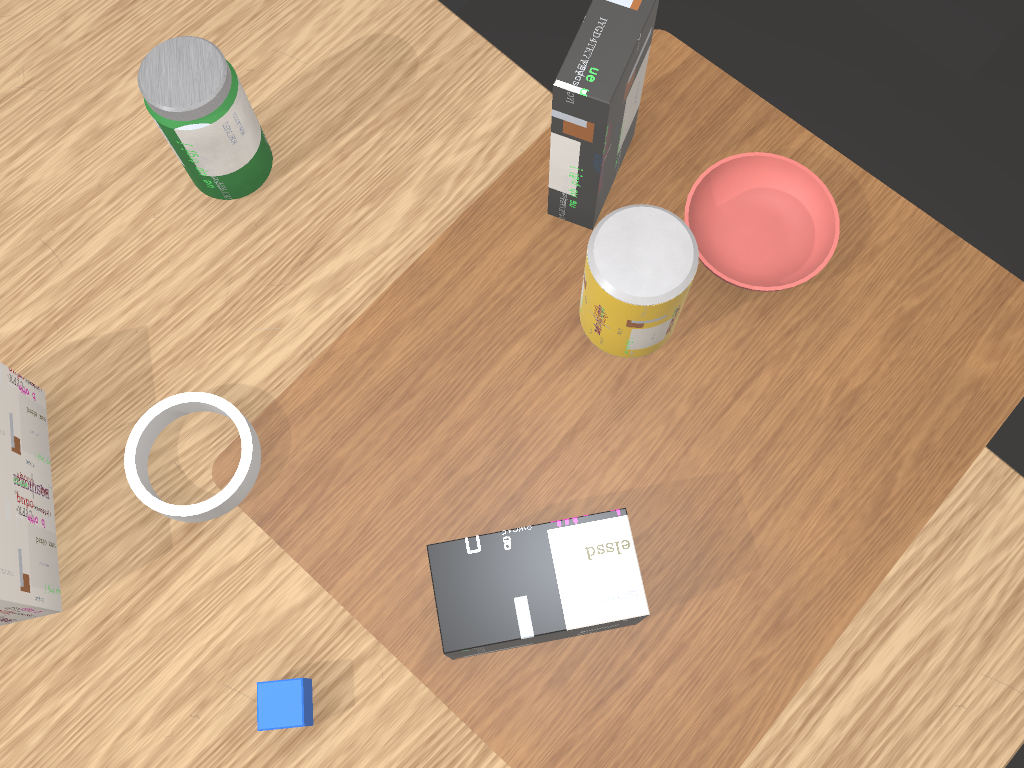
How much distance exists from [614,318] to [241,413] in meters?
0.28

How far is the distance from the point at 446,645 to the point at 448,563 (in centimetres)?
5.0

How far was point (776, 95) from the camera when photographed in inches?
61.90

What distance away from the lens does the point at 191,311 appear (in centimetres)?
75.3

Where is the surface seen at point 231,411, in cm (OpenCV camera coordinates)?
(-20.2, 2.0, 70.2)

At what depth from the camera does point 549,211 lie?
769mm

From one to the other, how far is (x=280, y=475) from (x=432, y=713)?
0.20 metres

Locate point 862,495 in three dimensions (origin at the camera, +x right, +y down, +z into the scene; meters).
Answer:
(0.252, 0.080, 0.700)

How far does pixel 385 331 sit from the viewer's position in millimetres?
745

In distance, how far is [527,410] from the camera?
0.72 metres

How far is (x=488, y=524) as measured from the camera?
698 mm

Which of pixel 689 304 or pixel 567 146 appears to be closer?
pixel 567 146

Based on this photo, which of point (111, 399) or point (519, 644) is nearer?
point (519, 644)

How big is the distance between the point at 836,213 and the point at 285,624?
0.50 meters

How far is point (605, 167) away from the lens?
2.299 ft

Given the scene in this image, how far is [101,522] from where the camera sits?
70.3 cm

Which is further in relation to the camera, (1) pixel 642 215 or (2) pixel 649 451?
(2) pixel 649 451
